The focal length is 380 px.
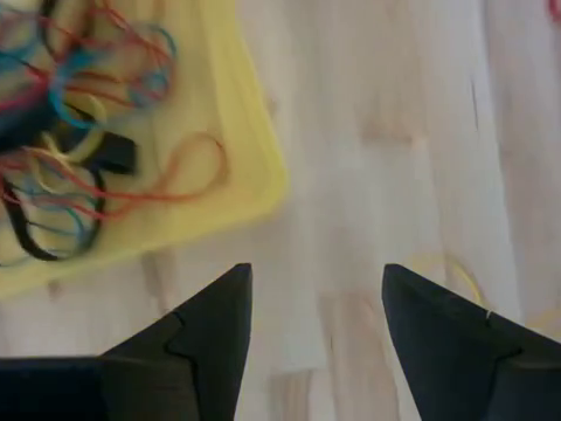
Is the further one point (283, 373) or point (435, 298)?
point (283, 373)

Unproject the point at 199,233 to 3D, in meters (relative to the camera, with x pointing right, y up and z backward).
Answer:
(-0.053, -0.015, -0.248)

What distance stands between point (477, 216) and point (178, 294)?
0.666ft

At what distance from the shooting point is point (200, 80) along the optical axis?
0.246 m

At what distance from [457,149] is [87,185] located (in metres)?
0.238

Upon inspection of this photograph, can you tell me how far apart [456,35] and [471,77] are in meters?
0.029

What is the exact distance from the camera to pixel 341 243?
9.73 inches

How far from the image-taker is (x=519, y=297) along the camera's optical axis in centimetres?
24.6

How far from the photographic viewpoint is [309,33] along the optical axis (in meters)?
0.245

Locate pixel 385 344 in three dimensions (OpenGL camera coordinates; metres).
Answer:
(0.069, -0.089, -0.248)

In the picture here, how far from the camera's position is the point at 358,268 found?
247mm

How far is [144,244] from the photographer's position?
0.248m

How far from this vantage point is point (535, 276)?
0.246 metres

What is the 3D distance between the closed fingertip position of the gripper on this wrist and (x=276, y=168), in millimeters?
146

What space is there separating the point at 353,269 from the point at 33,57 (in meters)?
0.244

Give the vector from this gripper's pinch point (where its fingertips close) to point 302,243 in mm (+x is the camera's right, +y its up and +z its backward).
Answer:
(3, -2, -138)

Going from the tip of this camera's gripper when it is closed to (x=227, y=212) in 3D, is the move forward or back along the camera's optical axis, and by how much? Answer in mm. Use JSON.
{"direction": "forward", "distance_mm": 138}

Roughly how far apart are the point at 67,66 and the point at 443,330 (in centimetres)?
24.9

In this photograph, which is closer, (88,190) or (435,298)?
(435,298)

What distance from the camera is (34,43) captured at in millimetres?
239

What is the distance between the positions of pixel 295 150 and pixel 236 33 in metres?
0.084

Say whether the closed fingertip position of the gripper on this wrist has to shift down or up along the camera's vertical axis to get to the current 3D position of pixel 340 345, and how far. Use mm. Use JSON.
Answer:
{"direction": "down", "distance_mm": 69}

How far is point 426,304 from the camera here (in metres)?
0.079

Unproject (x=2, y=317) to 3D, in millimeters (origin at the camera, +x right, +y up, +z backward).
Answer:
(-184, -71, -250)

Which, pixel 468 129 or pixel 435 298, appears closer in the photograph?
pixel 435 298
